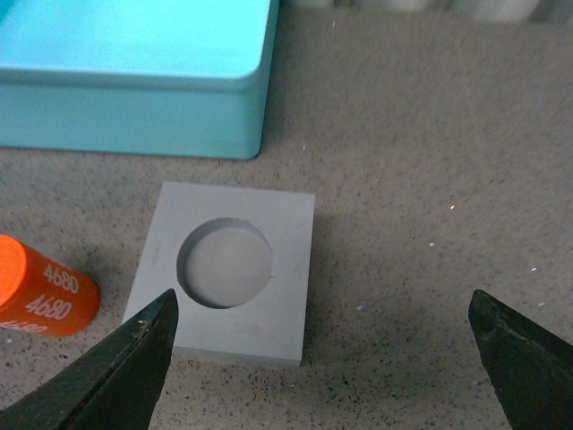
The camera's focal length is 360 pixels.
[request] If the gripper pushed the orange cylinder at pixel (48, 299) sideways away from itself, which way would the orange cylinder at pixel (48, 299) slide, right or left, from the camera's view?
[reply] left
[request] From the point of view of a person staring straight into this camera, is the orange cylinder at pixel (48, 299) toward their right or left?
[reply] right
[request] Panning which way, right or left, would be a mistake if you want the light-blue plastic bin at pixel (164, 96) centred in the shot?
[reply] right
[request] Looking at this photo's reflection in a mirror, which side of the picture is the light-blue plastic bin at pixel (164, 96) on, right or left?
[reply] right
